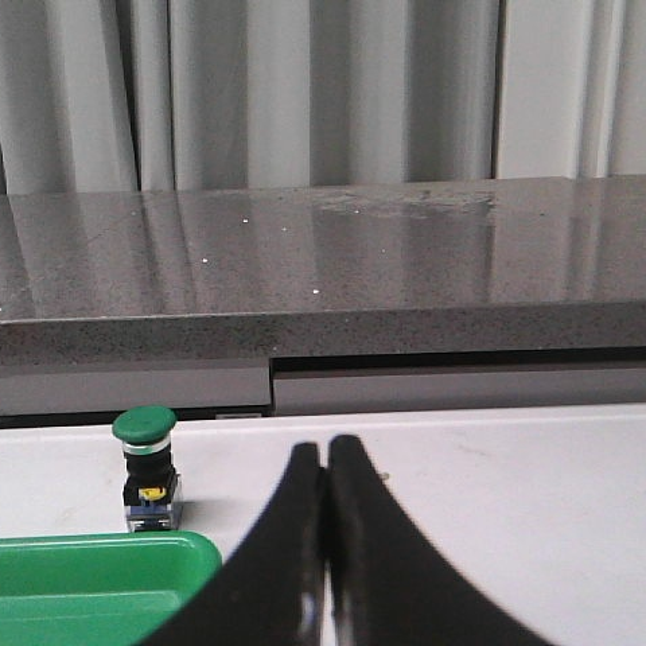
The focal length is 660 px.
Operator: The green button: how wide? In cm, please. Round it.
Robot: 4 cm
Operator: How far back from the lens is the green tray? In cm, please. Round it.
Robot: 38 cm
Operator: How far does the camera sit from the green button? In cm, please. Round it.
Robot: 41 cm
